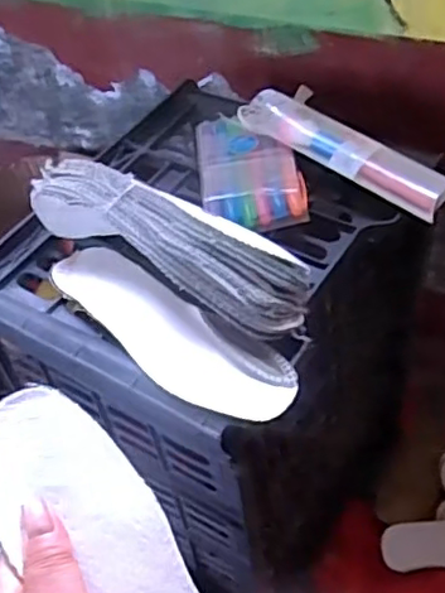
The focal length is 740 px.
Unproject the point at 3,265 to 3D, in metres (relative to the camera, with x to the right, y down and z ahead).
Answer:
(-0.177, -0.025, 0.600)

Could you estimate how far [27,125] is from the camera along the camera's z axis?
1.056 metres

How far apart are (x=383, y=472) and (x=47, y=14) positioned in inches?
27.41

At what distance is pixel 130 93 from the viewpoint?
3.047 feet

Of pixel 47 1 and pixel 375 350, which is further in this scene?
pixel 47 1

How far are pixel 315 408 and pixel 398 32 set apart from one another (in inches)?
14.60

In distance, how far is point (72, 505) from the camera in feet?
1.139

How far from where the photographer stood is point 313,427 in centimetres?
64.0

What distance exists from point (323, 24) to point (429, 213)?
0.277 metres

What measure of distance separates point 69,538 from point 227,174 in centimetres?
36.4

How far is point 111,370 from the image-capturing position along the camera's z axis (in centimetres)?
50.6

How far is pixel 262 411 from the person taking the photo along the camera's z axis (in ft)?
1.521

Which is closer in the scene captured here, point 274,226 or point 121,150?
point 274,226

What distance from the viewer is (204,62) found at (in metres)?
0.836

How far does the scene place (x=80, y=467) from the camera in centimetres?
35.3

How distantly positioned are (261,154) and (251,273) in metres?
0.182

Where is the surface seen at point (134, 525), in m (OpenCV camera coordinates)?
(-0.042, 0.108, 0.348)

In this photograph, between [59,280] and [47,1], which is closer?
[59,280]

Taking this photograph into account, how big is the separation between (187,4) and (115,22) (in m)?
0.105

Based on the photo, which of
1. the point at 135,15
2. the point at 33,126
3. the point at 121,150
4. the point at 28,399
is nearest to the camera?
the point at 28,399

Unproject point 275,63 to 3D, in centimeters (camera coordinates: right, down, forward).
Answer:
(5.7, -25.0, 79.3)

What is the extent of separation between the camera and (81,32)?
2.938 ft

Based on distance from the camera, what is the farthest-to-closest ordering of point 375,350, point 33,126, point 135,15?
point 33,126, point 135,15, point 375,350
